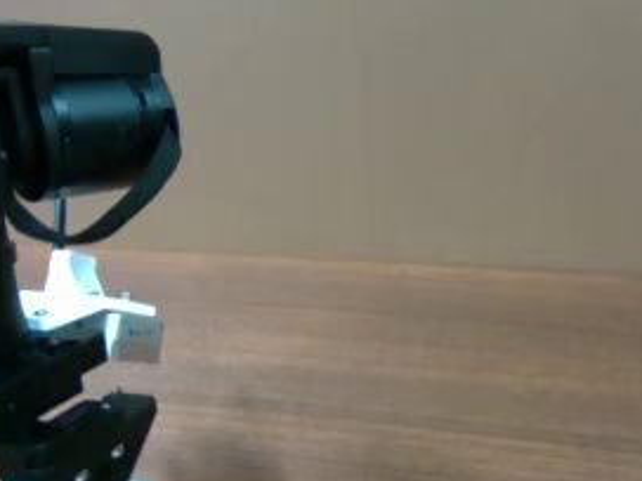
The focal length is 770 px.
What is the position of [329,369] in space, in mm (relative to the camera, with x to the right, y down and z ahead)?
(7, 86, 516)

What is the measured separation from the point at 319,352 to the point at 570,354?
172 mm

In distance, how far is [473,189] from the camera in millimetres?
625

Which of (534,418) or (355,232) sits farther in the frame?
(355,232)

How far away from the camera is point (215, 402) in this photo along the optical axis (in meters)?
0.49

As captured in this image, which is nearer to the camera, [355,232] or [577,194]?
[577,194]

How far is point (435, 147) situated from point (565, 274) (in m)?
0.15

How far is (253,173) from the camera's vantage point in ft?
2.27

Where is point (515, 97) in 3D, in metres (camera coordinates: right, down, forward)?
(0.152, -0.111, 0.584)

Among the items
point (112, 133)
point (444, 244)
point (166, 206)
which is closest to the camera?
point (112, 133)

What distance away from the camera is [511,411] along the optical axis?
1.447 feet

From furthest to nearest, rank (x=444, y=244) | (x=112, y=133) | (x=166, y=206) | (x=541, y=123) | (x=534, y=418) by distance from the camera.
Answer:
(x=166, y=206) → (x=444, y=244) → (x=541, y=123) → (x=534, y=418) → (x=112, y=133)

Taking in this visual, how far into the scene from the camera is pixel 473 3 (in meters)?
0.57

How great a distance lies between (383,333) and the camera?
0.55 m

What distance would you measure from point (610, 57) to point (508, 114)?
88 mm

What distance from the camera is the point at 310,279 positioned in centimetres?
66.0

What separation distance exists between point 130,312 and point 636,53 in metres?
0.40

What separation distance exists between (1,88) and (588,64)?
0.41 metres

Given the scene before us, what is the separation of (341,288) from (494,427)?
0.757 feet

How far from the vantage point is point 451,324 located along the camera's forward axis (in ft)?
1.81

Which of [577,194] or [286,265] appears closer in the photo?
[577,194]

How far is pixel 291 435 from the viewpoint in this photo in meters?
0.45

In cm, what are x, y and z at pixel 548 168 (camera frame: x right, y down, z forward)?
(18.2, -5.8, 59.5)
